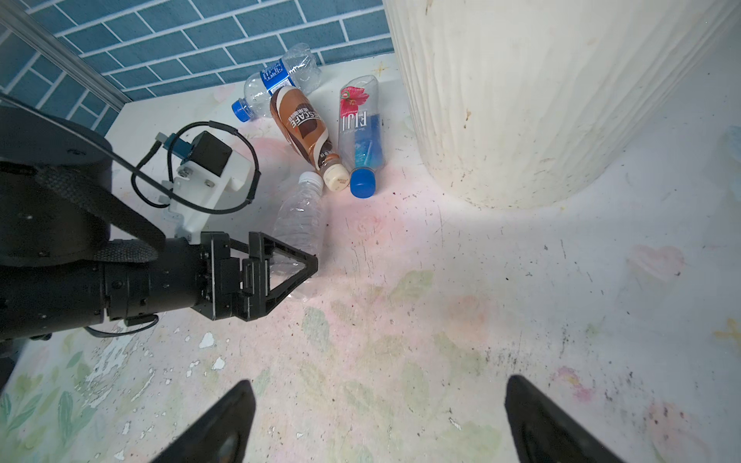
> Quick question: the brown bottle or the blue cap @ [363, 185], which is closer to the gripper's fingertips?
The blue cap
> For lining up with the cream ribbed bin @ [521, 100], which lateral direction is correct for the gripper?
Right
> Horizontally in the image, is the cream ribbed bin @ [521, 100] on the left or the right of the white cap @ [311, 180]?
Right
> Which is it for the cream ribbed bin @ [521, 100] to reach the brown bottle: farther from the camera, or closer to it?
Farther
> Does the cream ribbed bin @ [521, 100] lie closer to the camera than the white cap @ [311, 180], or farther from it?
Closer
